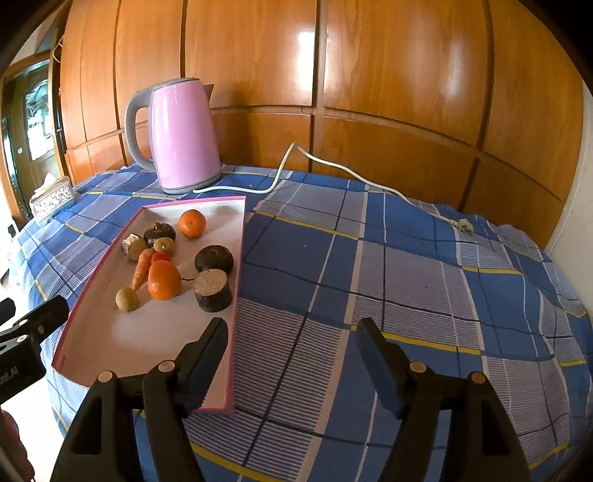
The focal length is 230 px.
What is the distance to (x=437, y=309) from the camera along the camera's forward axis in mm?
225

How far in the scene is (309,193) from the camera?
1.387 feet

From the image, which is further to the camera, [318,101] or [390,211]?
[318,101]

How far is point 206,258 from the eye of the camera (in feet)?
0.763

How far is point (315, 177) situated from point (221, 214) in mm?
233

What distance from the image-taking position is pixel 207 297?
0.626 ft

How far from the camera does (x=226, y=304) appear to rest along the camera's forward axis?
207mm

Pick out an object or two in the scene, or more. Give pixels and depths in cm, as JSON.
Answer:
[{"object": "carrot", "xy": [142, 267], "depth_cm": 22.8}, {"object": "pale round fruit", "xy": [127, 299], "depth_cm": 18.6}, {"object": "pink electric kettle", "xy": [184, 135], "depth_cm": 35.3}, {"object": "pink-rimmed tray", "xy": [111, 349], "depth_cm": 15.8}]

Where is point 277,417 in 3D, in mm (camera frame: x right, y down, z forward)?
(-11, 116, 137)

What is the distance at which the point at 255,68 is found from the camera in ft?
1.264

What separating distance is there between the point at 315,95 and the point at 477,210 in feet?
1.537

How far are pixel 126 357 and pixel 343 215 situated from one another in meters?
0.362

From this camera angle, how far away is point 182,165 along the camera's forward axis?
0.384 meters

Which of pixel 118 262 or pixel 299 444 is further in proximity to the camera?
pixel 118 262

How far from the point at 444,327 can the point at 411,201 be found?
0.323 metres

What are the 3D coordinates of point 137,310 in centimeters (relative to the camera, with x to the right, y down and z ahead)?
(-16.3, 5.4, 19.8)

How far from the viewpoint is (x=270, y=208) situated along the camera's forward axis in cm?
36.6

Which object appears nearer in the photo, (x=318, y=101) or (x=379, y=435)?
(x=379, y=435)
